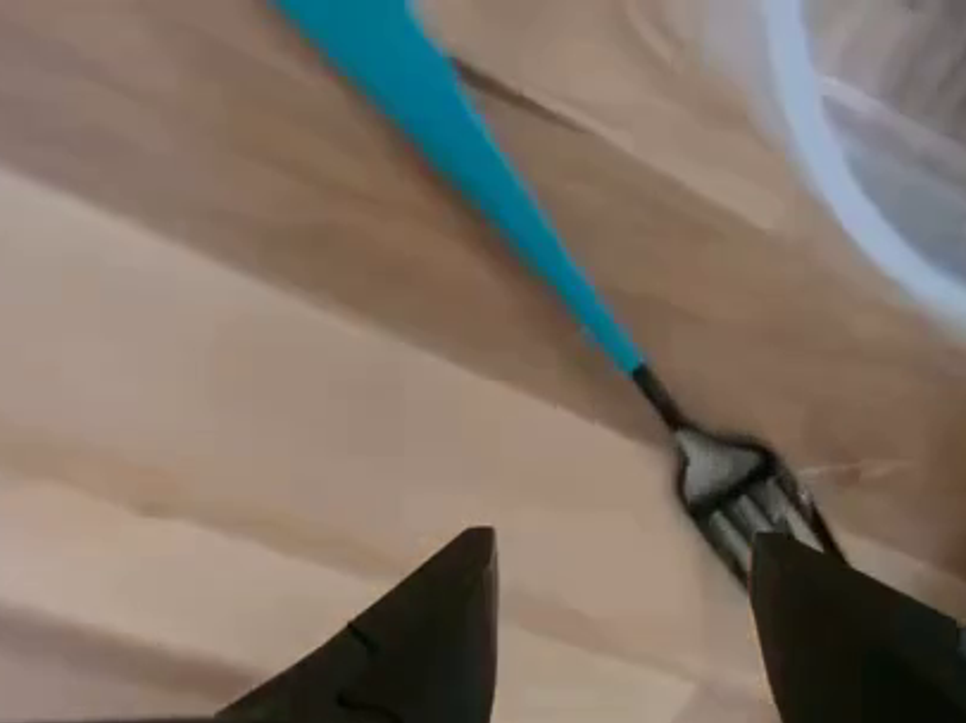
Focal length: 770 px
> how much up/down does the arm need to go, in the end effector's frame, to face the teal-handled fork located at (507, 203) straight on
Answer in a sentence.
In gripper coordinates, the vertical delta from the gripper's pointing axis to the teal-handled fork located at (507, 203) is 4.6 cm up.
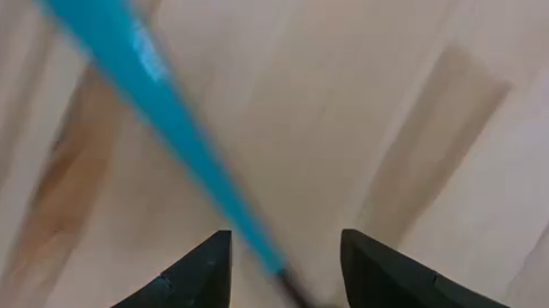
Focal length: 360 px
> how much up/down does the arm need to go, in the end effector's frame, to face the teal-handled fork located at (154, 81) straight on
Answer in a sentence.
In gripper coordinates, the vertical delta from the gripper's pointing axis to the teal-handled fork located at (154, 81) is 4.8 cm up.
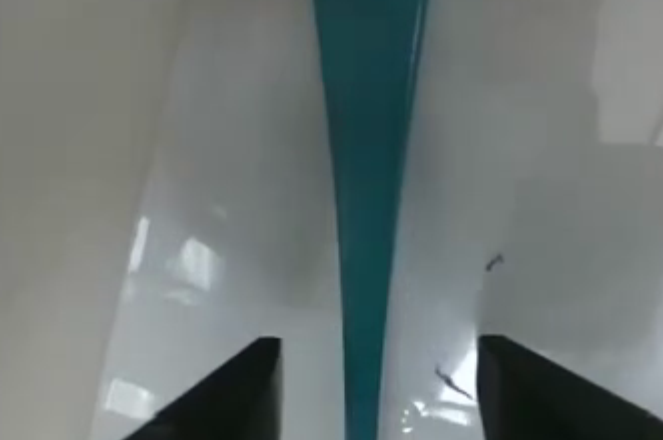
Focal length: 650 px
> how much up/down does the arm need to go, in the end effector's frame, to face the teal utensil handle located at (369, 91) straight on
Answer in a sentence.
In gripper coordinates, the vertical delta from the gripper's pointing axis to the teal utensil handle located at (369, 91) is 4.5 cm up.
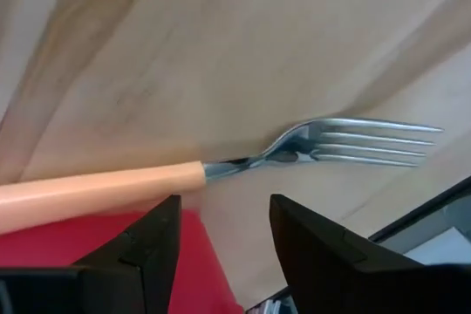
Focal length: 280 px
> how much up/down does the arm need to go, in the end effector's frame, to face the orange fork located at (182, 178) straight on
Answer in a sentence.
In gripper coordinates, the vertical delta from the gripper's pointing axis to the orange fork located at (182, 178) is 0.8 cm up.
